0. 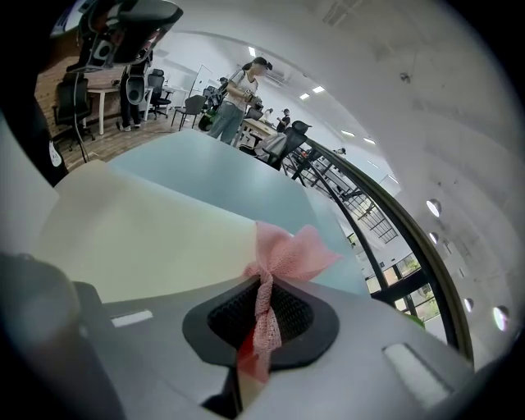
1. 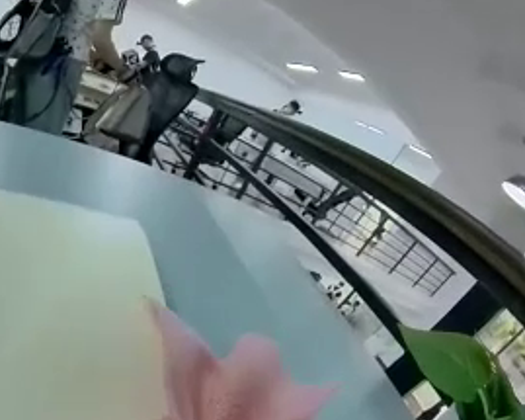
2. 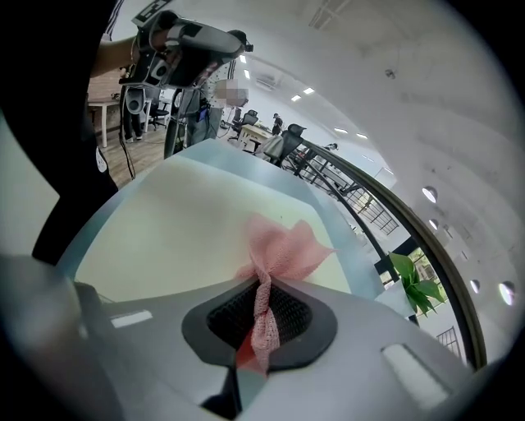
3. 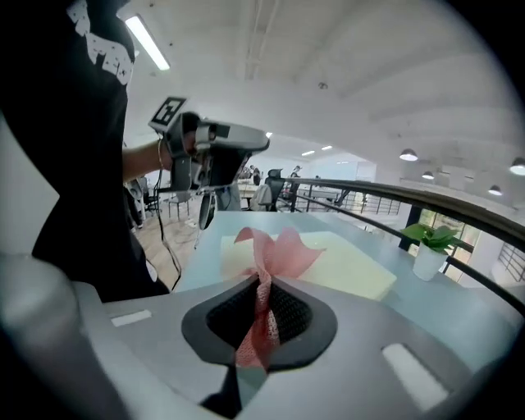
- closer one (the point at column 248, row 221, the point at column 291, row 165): point at column 248, row 221
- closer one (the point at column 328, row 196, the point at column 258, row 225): point at column 258, row 225
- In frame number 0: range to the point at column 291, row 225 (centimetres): 32.8
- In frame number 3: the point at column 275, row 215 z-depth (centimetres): 72.9
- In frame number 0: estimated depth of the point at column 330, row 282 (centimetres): 24.4
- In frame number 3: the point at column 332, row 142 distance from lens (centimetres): 317.2
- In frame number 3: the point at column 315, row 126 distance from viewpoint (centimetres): 288.5
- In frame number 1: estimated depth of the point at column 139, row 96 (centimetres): 160.2
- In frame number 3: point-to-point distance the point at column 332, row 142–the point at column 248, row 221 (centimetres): 404.8
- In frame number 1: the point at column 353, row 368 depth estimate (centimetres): 35.1
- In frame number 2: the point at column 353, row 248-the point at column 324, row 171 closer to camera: point at column 353, row 248
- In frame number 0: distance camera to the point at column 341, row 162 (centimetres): 75.6
